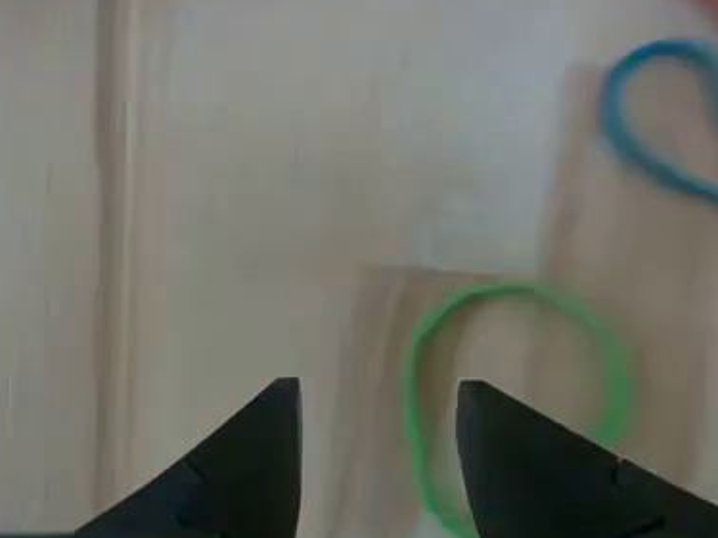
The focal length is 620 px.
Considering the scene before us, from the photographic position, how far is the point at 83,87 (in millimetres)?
136

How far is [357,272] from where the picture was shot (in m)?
0.142

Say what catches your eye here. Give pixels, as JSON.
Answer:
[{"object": "green band", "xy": [418, 393]}]

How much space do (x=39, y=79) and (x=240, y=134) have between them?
46 millimetres

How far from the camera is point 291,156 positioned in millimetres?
139

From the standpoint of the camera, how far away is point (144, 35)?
5.32 inches

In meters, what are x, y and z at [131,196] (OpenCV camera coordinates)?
(-0.052, -0.016, 0.139)

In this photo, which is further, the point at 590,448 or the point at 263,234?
the point at 263,234

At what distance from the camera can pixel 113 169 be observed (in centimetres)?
13.8

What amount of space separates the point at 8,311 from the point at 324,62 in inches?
3.65

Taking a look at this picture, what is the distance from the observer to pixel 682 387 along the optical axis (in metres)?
0.147

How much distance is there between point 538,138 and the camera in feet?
0.459

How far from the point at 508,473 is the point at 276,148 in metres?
0.087

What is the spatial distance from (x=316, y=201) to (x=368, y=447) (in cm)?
5.9

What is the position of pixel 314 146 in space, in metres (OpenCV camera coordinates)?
(-0.010, -0.027, 0.139)

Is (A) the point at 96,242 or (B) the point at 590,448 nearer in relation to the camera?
(B) the point at 590,448

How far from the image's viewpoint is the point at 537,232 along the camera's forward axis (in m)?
0.142
